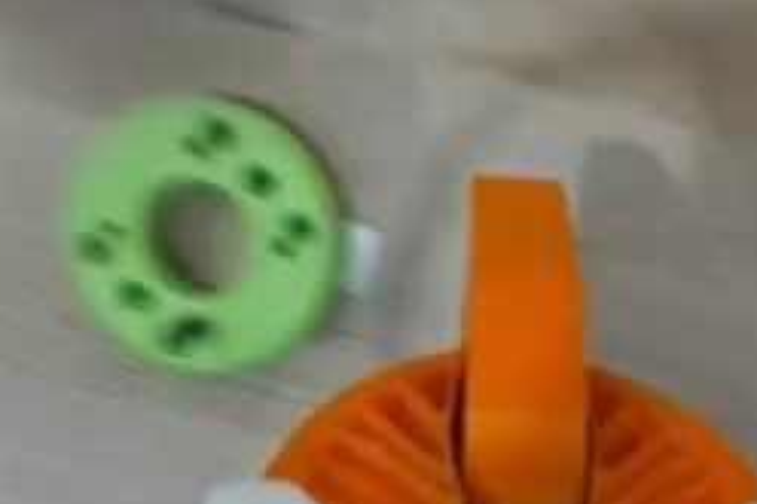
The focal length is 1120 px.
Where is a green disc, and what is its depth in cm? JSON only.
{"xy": [190, 142], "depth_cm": 35.5}
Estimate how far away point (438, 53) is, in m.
0.362
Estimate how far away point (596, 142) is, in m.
0.365
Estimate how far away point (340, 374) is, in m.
0.384
